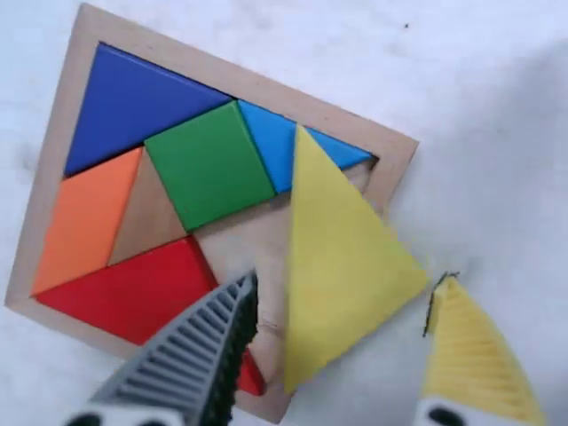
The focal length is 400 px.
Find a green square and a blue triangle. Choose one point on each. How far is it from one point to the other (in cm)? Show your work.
Green square: at (208, 163), depth ≈ 13.0 cm
Blue triangle: at (272, 132), depth ≈ 12.6 cm
Gap across the image ≈ 2.3 cm
Depth gap = 13.0 - 12.6 = 0.4 cm
Total distance = √(gap across the image² + depth gap²) = √(2.3² + 0.4²) = 2.3 cm
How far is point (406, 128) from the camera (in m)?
0.125
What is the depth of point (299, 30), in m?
0.121
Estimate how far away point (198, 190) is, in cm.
13.3
